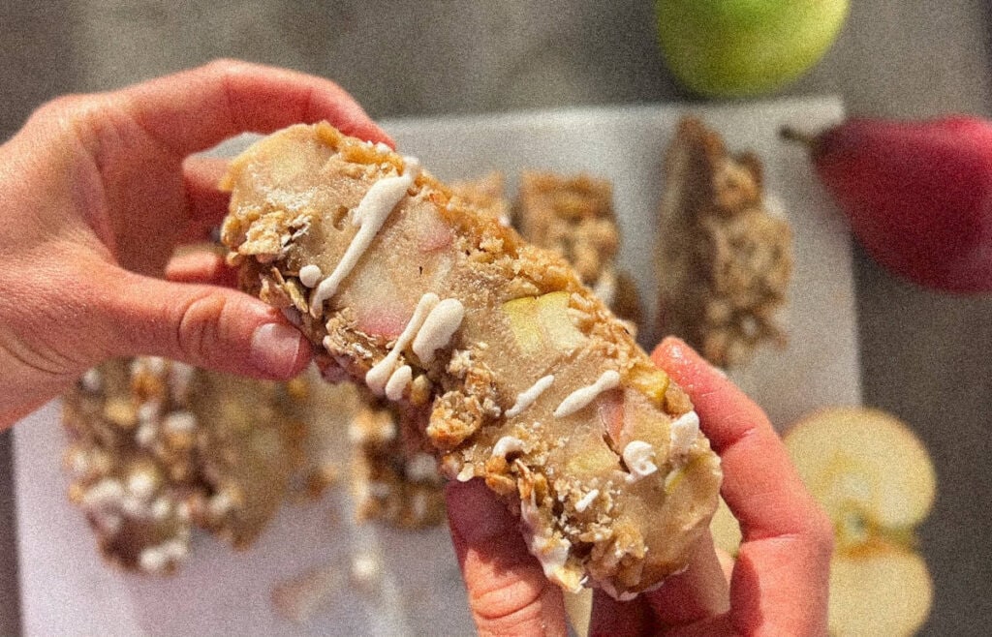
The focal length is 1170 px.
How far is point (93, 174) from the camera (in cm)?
33.8
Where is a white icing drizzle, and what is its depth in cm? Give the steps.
Position in the image: (368, 227)
Edge pixels: (313, 310), (412, 158)
Span in pixels = √((412 − 313)² + (310 − 158)²) = 181 px
Real span ≈ 4.3 cm
Depth = focal length × real span / span in pixels = 1170 × 4.3 / 181 = 27.8 cm
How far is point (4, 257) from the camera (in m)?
0.316
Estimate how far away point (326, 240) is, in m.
0.280
